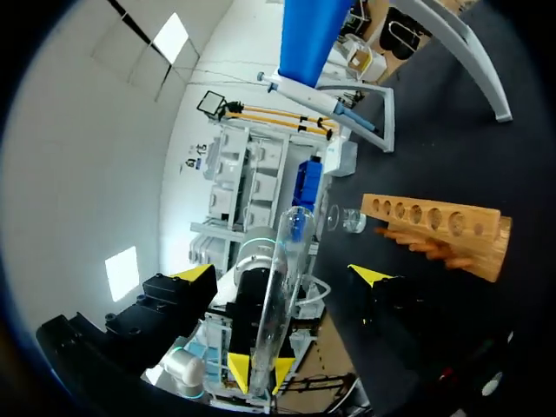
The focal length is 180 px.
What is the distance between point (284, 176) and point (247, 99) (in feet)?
4.041

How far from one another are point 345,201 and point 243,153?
143.9 cm

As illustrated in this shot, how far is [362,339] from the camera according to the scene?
286 millimetres

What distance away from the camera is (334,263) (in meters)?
0.570

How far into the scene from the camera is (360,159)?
0.502 m

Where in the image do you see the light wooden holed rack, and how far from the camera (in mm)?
[434, 226], 134 mm

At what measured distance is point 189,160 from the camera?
2295 mm

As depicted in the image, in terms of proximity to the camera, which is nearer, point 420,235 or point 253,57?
point 420,235

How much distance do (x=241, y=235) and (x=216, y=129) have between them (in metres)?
1.500

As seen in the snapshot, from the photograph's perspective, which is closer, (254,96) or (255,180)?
(255,180)

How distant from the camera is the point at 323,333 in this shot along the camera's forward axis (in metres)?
1.887

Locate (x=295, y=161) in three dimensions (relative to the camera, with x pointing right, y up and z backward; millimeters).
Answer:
(185, 549, -2375)

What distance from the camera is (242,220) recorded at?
228.9 cm

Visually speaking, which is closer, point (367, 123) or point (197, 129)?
point (367, 123)

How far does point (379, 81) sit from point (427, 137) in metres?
2.115

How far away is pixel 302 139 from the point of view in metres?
2.222

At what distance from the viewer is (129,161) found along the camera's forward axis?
1.510m

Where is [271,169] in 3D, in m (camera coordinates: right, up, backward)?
(-0.104, 0.336, -1.847)
